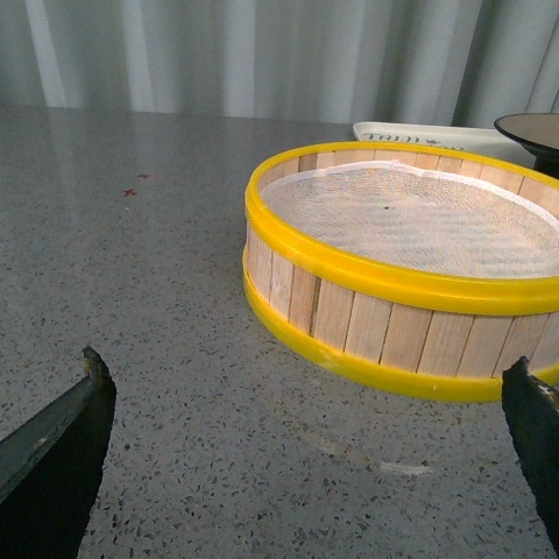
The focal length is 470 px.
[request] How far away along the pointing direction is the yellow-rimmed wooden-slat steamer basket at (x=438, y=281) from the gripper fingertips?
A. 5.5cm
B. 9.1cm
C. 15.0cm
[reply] B. 9.1cm
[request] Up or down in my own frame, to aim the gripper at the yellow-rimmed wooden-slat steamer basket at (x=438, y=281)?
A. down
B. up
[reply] A. down
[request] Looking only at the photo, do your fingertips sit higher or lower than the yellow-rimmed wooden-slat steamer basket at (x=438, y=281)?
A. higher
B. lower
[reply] B. lower
